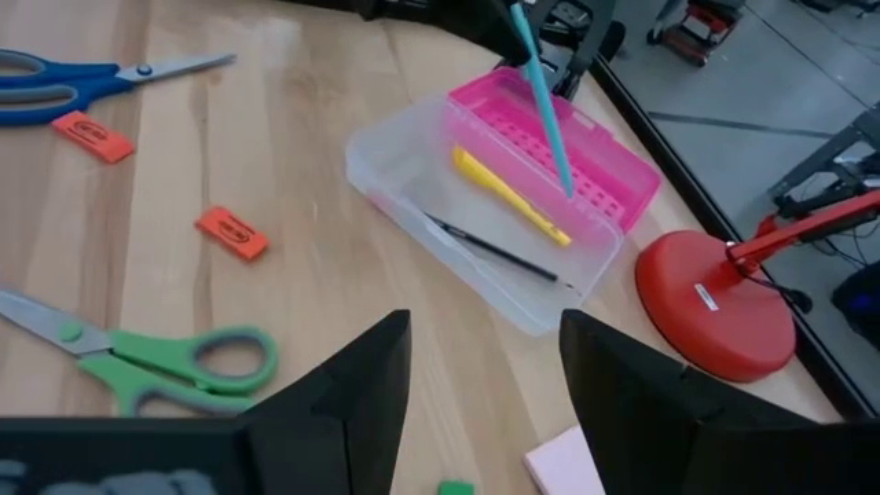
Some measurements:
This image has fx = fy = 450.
The end effector reaches the teal pen at pixel [532, 66] with its fingertips after moving 2 inches right, 3 inches up and 10 inches forward.
In this image, the green scissors at pixel [112, 352] sits on the gripper's left.
The approach-axis offset between the TCP and the green scissors at pixel [112, 352] is 4 inches.
To bring the jaws onto the green scissors at pixel [112, 352] vertically in the wrist view, the gripper should travel 3 inches down.
